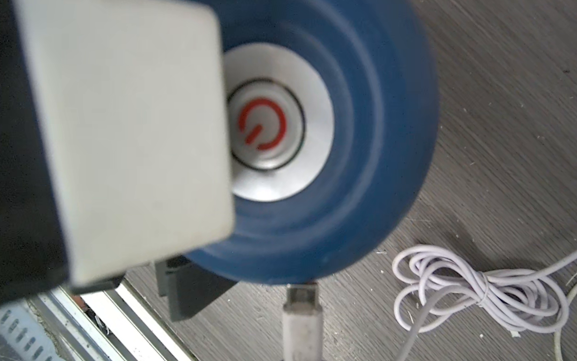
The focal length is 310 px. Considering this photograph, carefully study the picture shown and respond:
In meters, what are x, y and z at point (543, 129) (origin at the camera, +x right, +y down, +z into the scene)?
(0.179, -0.033, 0.207)

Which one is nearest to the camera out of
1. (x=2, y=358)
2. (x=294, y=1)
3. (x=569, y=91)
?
(x=294, y=1)

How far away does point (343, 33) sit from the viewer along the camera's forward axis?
0.063m

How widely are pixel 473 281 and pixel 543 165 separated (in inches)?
3.56

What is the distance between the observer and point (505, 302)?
212 millimetres

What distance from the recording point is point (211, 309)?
27.2 cm

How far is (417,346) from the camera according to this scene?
23.2 centimetres

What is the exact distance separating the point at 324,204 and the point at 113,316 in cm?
29.8

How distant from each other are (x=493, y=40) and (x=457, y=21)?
2.8 centimetres

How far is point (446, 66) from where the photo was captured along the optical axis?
0.221 m

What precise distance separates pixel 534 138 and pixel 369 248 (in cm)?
21.2

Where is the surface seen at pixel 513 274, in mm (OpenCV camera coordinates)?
(165, 64, 213)

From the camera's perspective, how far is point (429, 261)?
22.8 cm

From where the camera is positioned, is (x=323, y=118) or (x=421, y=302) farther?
(x=421, y=302)

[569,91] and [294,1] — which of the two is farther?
[569,91]

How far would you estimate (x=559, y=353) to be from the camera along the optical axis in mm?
205

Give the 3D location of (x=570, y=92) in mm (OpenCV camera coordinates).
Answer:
(195, -56, 203)

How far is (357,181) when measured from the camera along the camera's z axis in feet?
0.219

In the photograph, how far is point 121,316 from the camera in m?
0.290

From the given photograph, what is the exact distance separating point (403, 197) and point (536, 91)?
0.697ft

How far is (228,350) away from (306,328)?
225 millimetres

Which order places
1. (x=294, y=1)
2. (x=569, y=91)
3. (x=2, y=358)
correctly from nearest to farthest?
1. (x=294, y=1)
2. (x=569, y=91)
3. (x=2, y=358)

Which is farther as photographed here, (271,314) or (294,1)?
(271,314)
